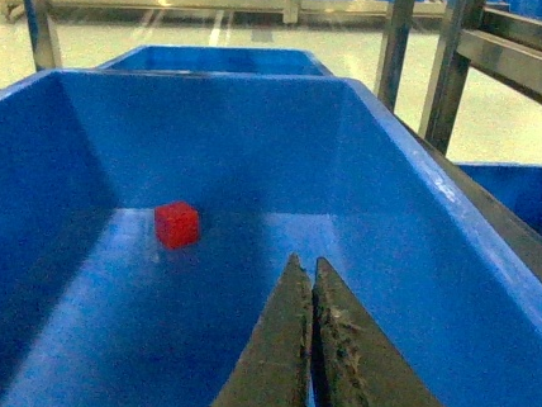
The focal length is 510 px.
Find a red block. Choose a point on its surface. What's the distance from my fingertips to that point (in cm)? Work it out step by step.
Where the fingertips would meet: at (305, 272), depth ~ 10.1 cm
Red block: at (176, 221), depth ~ 53.1 cm
Forward = object depth - fingertip depth = 53.1 - 10.1 = 43.0 cm
Right of the fingertips ~ -9.7 cm
Down from the fingertips ~ 4.4 cm
Straight-line distance = sqrt(forward**2 + right**2 + down**2) = sqrt(43.0**2 + (-9.7)**2 + 4.4**2) = 44.3 cm
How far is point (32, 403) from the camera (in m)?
0.344
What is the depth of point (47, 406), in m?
0.344
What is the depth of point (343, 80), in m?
0.571
